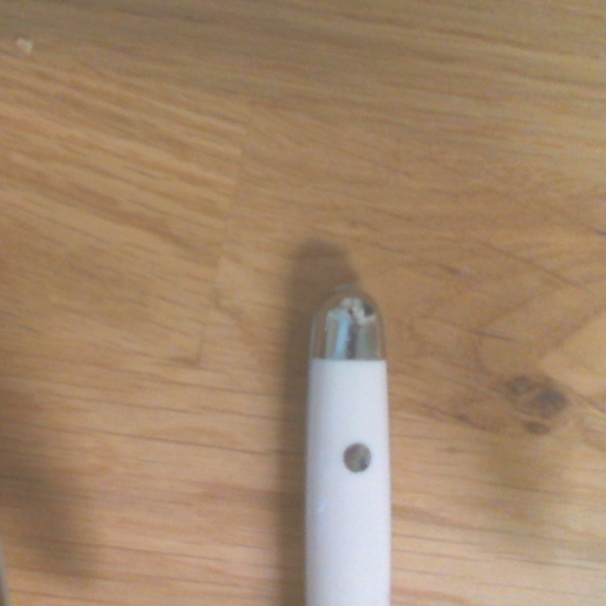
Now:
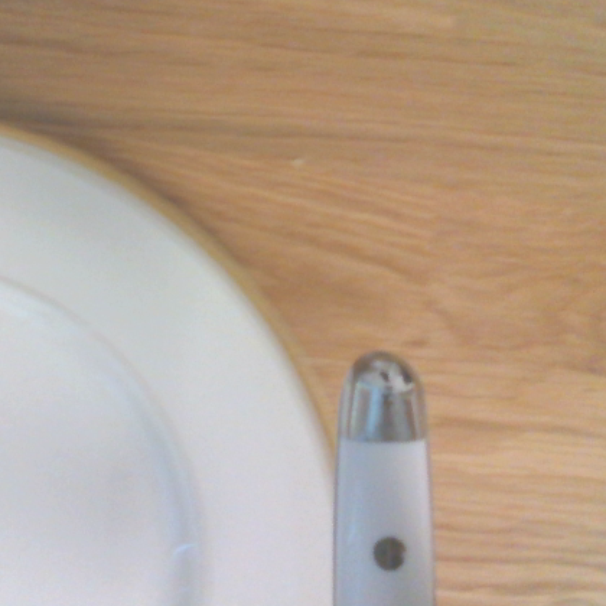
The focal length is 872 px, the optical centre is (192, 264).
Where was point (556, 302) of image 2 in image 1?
[421, 303]
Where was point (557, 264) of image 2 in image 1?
[428, 242]
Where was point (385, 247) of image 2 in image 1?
[154, 199]
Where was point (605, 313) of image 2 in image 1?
[497, 325]
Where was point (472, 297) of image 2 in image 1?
[289, 289]
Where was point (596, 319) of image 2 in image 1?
[482, 333]
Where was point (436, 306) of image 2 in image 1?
[230, 301]
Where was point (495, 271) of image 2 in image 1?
[328, 249]
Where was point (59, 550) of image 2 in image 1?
out of view
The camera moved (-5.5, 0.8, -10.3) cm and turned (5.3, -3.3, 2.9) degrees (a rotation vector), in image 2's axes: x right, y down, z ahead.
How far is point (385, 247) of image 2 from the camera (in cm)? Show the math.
In image 1: (154, 199)
Lens distortion: small
Corrected for the turn = (154, 199) rotated by (-5.3, 3.3, -2.9) degrees = (203, 281)
Disparity in x = 203 - 385 = -182 px
Pixels from centre = 203 - 192 = 11 px
Depth = (focal length × move right - pixels from centre × move ahead) / disparity = (872 × (-5.5) - 11 × (-10.3)) / (-182) = (-4796 - (-113.3)) / (-182) = -4682.7 / (-182) = 25.7 cm
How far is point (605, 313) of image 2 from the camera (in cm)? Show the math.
In image 1: (497, 325)
Lens distortion: small
Corrected for the turn = (497, 325) rotated by (-5.3, 3.3, -2.9) degrees = (563, 392)
Disparity in y = 392 - 313 = 79 px
Pixels from centre = 392 - 264 = 128 px
Depth = (focal length × move down - pixels from centre × move ahead) / disparity = (872 × 0.8 - 128 × (-10.3)) / 79 = (697.6 - (-1318.4)) / 79 = 2016 / 79 = 25.5 cm
